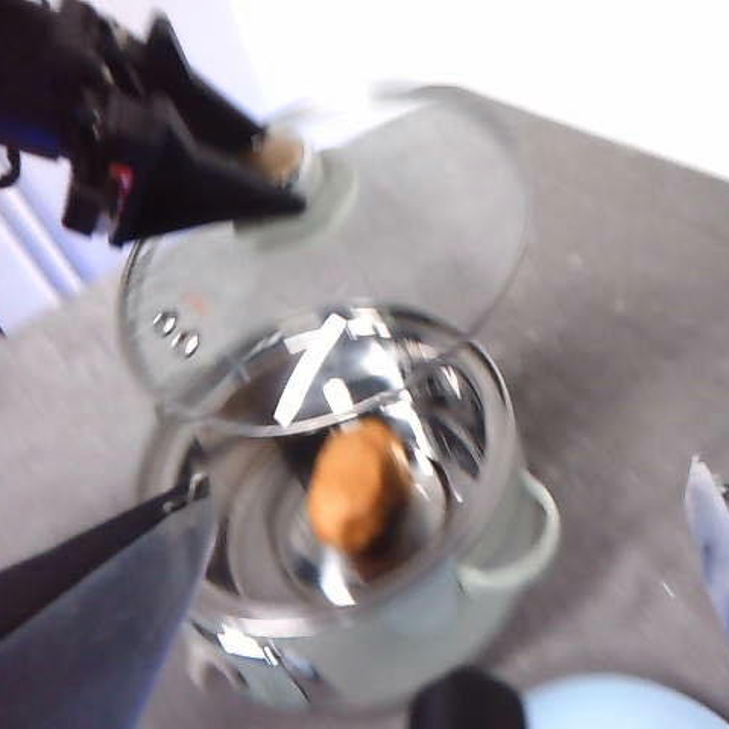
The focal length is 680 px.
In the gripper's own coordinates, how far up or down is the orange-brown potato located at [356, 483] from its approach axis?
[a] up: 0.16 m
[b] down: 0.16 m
b

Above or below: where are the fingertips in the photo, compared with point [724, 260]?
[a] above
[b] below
b

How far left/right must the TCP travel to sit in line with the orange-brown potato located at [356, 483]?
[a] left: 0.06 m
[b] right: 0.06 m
a

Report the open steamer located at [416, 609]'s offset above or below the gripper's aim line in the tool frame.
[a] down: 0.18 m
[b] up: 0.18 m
a

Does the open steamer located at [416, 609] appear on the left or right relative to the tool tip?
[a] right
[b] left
b

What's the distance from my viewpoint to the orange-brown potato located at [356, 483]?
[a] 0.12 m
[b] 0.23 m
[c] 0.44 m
c

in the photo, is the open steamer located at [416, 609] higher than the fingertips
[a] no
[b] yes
a

